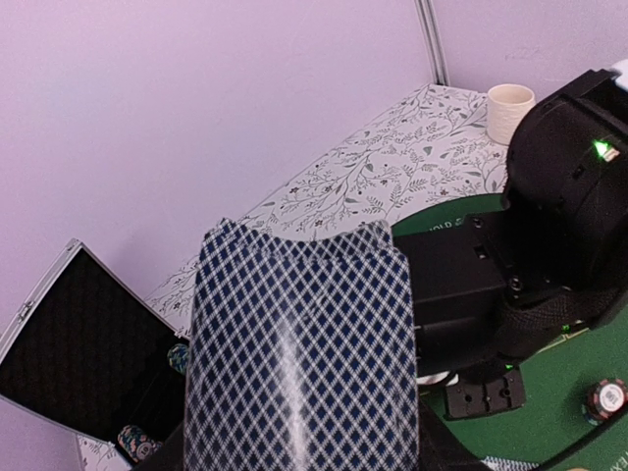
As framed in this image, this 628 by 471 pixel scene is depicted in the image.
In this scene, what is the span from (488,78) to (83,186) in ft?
3.011

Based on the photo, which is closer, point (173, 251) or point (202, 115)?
point (202, 115)

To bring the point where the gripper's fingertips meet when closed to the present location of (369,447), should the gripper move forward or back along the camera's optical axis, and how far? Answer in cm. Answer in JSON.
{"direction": "back", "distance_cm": 3.1}

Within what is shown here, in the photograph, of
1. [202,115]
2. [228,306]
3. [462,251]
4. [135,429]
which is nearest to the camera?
[228,306]

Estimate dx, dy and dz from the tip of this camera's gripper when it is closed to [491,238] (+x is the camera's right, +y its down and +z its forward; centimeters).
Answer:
(7.7, -4.9, 3.6)

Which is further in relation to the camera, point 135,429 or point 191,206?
point 191,206

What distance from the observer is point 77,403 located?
1.021ft

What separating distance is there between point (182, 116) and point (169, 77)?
7.2 cm

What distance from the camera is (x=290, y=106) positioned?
2.041ft

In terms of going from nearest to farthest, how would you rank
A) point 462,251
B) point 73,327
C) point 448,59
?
point 462,251 < point 73,327 < point 448,59

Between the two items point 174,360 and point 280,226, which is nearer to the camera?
point 174,360

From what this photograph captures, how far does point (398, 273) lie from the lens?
0.089m

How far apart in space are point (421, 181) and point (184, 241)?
444mm

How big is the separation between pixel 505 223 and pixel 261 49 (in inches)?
21.64

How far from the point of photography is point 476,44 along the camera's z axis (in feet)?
2.192

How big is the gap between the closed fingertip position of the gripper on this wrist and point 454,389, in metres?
0.159

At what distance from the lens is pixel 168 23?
1.420 ft

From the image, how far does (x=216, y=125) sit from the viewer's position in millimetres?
554

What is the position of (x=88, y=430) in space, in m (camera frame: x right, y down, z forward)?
(-0.294, 0.263, 0.319)

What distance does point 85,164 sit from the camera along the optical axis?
0.446m

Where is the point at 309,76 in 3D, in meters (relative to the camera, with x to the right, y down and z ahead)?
(-0.004, -0.309, 0.618)

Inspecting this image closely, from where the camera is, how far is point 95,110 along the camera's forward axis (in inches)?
16.72

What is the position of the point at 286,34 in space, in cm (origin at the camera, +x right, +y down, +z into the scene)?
(-4.8, -36.9, 55.4)

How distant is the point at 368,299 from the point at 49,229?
575 mm

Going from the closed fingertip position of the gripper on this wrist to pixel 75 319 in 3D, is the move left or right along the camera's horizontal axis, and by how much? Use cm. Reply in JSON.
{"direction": "left", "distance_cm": 27.5}

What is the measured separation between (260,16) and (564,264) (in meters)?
0.600

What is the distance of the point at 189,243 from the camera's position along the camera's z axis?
61.3 cm
